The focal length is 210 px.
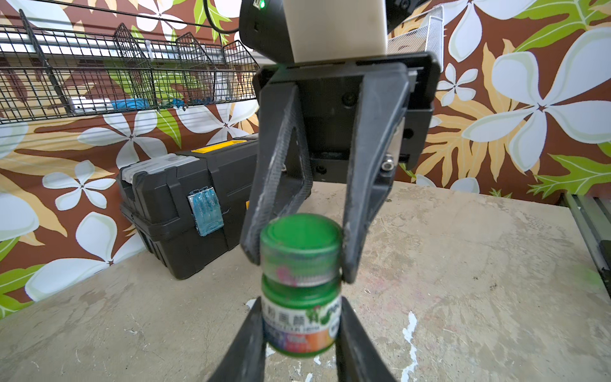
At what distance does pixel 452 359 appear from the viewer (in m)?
0.232

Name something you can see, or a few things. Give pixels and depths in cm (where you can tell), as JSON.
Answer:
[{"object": "paint jar", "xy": [298, 326], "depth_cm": 6.9}, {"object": "lid", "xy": [300, 236]}]

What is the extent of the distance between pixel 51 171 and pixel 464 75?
93.6 cm

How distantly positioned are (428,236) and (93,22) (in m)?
0.749

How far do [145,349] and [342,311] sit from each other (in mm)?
331

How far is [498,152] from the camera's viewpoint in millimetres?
566

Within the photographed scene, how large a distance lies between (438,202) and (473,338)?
34.9 cm

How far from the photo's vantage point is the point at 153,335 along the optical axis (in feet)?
0.965

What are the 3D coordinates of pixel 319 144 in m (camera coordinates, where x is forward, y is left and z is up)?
(0.135, -0.010, 0.026)

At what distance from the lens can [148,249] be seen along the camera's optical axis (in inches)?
18.53

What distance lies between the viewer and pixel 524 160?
539mm

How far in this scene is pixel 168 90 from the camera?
1.625ft

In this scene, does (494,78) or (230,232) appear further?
(494,78)

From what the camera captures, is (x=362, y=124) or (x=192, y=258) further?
(x=192, y=258)

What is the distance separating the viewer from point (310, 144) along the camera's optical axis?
137mm

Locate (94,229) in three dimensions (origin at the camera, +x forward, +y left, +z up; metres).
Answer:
(0.453, 0.443, -0.082)

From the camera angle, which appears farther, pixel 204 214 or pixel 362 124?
pixel 204 214

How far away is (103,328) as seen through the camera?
0.313 meters
